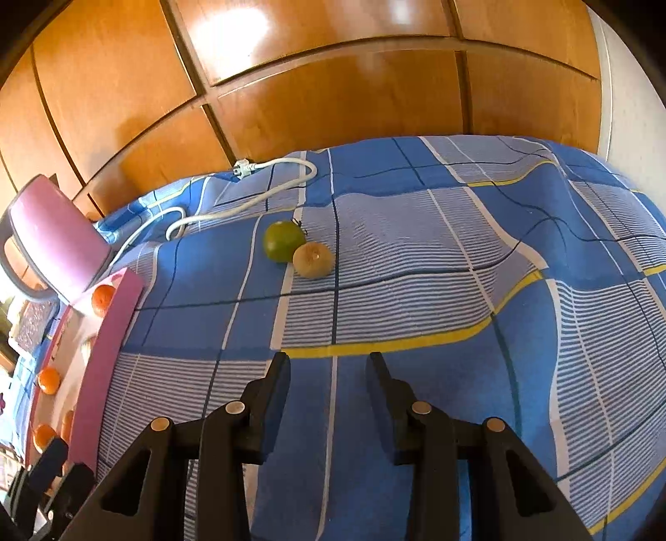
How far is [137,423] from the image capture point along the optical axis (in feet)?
0.43

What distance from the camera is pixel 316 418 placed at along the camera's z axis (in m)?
0.12

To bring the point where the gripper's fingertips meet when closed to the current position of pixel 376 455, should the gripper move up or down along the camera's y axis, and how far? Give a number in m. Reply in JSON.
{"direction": "down", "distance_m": 0.039}

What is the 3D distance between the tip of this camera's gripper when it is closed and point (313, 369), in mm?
14

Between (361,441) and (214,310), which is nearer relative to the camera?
(361,441)

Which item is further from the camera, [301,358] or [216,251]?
[216,251]

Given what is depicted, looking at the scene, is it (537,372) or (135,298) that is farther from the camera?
(135,298)

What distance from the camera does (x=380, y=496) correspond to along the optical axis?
83 millimetres

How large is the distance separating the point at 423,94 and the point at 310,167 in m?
0.22

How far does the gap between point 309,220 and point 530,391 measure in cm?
21.5

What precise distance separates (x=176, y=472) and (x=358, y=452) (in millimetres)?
80

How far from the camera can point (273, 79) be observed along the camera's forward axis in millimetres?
271

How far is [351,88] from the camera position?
28.2cm

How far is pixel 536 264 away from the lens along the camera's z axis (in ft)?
0.40

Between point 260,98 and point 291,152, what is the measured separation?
10.6cm

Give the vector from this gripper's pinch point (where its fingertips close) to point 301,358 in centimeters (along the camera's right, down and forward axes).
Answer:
(-1.6, 0.3, 1.5)

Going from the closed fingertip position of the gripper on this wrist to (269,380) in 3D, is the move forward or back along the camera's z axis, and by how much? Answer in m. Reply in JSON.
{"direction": "back", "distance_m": 0.034}

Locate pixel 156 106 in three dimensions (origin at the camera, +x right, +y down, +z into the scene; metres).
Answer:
(-0.285, -0.308, 0.271)

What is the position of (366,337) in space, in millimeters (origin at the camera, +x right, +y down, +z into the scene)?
(23, 27, 143)

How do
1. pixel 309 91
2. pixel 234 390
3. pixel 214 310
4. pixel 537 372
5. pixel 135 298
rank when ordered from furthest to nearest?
pixel 309 91 → pixel 135 298 → pixel 214 310 → pixel 234 390 → pixel 537 372

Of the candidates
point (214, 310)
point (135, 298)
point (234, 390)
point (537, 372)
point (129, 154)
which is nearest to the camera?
point (537, 372)

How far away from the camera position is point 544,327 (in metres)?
0.10

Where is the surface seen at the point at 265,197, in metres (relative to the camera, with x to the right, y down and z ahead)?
(-0.070, -0.106, 0.274)

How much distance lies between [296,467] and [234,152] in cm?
43.1

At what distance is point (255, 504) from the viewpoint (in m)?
0.09

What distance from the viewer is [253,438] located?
0.214ft

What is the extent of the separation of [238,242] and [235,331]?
0.10 m
